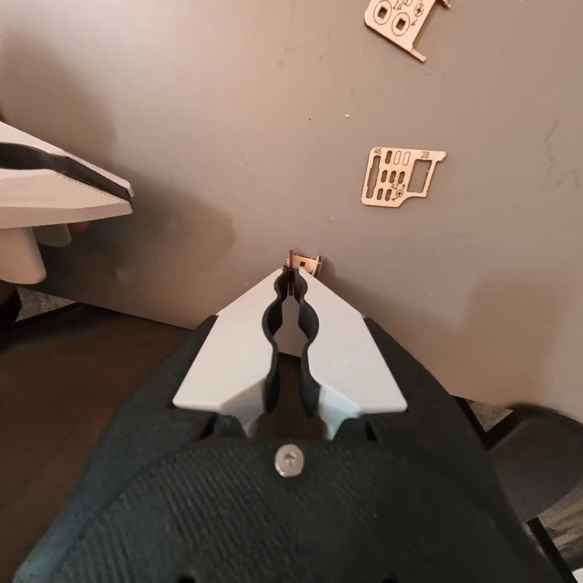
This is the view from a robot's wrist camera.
What's the distance from my viewpoint to the surface at column 22, row 154 (centimeters)? Round it.
Answer:
10cm
Find the depth of the surface at column 444, row 347. (Unit: centimeters) Round it.
Answer:
18cm
Please determine how far apart the surface at column 22, row 154 and the surface at column 31, row 110 are. (Unit: centimeters) Round it.
Answer:
7cm
Please tell me the depth of the surface at column 386, row 213 as seen from the camera. (Unit: centimeters) Round it.
Answer:
14cm
